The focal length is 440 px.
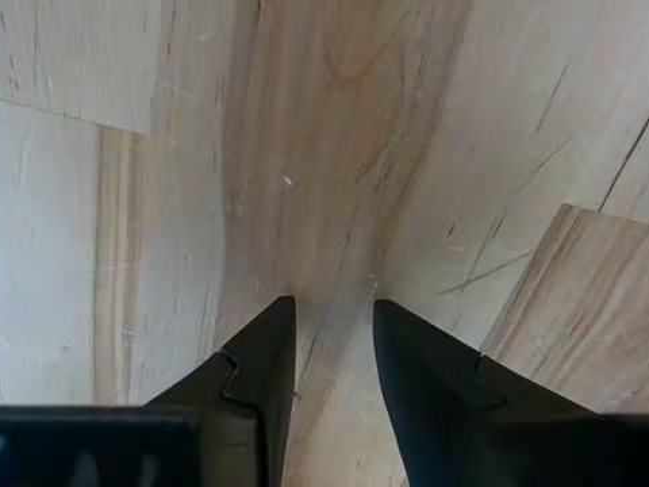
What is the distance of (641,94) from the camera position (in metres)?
0.09

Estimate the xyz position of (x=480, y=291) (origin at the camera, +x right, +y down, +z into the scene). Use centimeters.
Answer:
(3.7, 1.2, 10.8)

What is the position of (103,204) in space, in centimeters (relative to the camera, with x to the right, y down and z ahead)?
(-5.1, -0.9, 9.8)

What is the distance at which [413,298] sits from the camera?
0.11 metres

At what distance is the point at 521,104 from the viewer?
0.09 meters

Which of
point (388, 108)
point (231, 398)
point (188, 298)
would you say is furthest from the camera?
point (188, 298)

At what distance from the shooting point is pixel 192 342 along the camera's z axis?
0.12 meters

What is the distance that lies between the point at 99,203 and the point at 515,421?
0.09 meters

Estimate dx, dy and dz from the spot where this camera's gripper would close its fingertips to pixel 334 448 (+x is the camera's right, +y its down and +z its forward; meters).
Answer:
(0.001, 0.043, 0.024)

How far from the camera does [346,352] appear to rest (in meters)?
0.12

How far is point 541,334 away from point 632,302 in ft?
0.07

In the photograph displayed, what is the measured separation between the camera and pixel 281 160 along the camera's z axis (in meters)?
0.09

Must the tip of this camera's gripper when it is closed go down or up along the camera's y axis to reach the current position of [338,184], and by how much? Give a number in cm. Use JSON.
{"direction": "up", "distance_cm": 3.3}

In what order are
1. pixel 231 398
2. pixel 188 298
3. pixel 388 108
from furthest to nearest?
1. pixel 188 298
2. pixel 388 108
3. pixel 231 398

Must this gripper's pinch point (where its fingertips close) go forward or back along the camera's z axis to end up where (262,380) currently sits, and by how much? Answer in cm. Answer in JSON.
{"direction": "back", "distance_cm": 4.5}

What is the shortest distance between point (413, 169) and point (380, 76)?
20mm

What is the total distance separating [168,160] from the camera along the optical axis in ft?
0.31

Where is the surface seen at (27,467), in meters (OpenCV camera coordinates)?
(-0.024, 0.018, 0.033)

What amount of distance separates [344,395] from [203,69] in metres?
0.09

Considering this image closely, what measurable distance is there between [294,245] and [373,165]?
1.01 inches

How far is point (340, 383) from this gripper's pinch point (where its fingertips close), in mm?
22

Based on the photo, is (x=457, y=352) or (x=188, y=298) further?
(x=188, y=298)

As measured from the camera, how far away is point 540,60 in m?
0.08

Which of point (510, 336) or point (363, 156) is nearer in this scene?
point (363, 156)

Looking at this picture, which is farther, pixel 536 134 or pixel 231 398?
pixel 536 134

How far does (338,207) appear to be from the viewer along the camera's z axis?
0.10 metres

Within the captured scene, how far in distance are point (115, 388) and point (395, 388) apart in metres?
0.08
